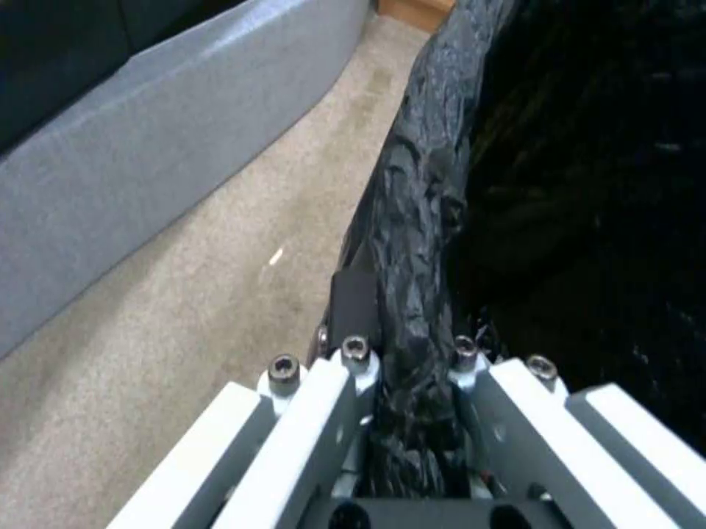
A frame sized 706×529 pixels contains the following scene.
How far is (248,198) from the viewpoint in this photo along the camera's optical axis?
0.599m

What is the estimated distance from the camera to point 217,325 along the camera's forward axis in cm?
48.5

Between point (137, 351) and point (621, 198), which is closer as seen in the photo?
point (621, 198)

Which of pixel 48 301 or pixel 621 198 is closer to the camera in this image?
pixel 621 198

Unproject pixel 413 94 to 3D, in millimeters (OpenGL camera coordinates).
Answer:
(21, 45, -127)

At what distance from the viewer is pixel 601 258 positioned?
0.699 feet

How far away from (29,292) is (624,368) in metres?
0.580

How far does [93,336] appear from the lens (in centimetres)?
45.4

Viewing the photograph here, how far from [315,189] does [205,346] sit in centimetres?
27.2

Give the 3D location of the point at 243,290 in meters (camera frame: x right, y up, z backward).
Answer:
(-0.159, -0.030, -0.515)

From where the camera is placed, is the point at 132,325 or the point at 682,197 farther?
the point at 132,325

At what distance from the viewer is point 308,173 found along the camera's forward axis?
644mm

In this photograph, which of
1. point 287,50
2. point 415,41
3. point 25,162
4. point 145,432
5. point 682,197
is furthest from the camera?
point 415,41

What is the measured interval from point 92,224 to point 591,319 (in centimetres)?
52.9

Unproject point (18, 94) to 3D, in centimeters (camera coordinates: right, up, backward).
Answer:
(-31.2, 11.7, -32.8)

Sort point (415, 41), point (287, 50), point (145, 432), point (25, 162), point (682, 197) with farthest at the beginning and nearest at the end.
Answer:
point (415, 41), point (287, 50), point (145, 432), point (25, 162), point (682, 197)

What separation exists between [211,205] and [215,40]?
18.9 cm

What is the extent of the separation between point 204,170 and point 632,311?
0.543 meters

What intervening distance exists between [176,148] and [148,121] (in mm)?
55

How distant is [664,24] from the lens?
0.514 ft

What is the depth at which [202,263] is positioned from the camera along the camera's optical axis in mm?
528

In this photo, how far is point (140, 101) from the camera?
0.427 m

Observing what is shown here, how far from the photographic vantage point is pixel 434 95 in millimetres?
126
